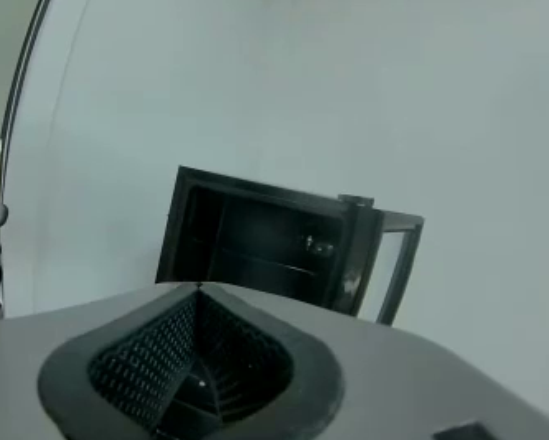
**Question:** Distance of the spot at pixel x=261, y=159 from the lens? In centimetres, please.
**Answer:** The depth is 121.8 cm.

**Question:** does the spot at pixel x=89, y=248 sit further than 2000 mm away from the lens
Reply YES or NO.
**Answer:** NO

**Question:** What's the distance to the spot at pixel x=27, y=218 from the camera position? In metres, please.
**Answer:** I'd estimate 0.490 m.

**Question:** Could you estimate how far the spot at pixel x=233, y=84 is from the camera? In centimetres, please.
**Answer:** It's about 107.1 cm away.

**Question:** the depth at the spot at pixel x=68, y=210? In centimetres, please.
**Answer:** 59.9 cm from the camera.

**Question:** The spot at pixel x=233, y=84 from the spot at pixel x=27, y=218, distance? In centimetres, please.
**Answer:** About 102.9 cm apart.

